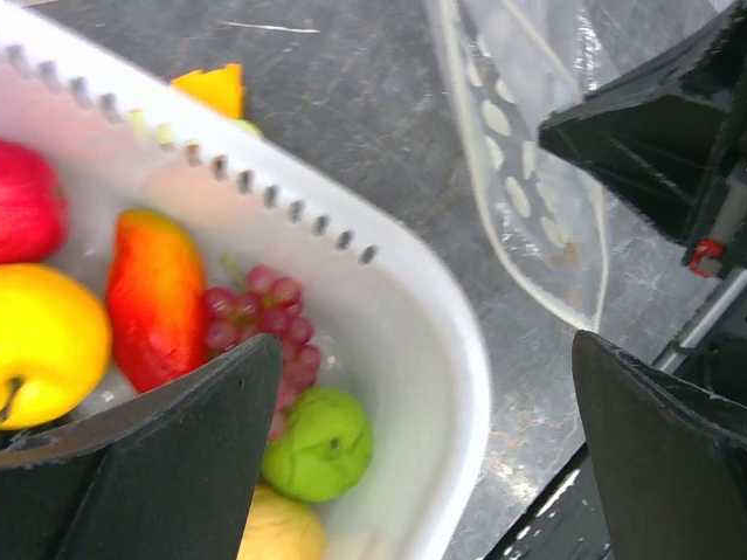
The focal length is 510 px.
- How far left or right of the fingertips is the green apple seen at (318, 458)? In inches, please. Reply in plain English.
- Taken left-right from the claw, the green apple seen at (318, 458) is located 2.3 inches to the left.
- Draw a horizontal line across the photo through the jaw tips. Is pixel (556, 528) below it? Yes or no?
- Yes.
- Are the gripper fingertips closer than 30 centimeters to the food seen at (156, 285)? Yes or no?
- Yes
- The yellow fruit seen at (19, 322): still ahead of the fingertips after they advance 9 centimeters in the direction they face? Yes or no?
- No
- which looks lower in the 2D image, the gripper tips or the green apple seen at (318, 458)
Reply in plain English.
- The green apple seen at (318, 458) is lower in the 2D image.
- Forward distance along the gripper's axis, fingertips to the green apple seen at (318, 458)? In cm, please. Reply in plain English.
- The forward distance from the fingertips along the tool axis to the green apple seen at (318, 458) is 1.8 centimeters.
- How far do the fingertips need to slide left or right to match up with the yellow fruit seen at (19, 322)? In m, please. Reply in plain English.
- The arm's lateral step to align the jaws with the yellow fruit seen at (19, 322) is 0.186 meters to the left.
